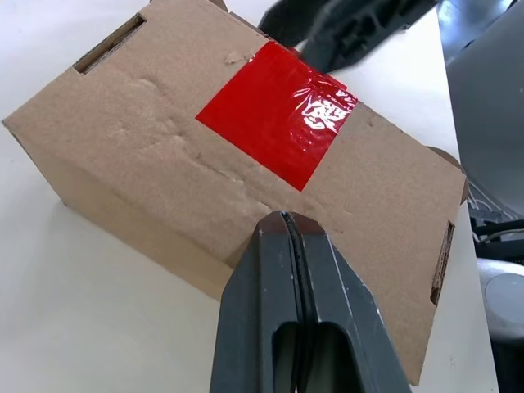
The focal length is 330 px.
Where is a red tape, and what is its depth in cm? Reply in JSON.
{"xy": [275, 110], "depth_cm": 11.6}
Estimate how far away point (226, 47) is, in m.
0.122
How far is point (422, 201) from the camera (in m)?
0.120
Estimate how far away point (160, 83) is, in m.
0.108
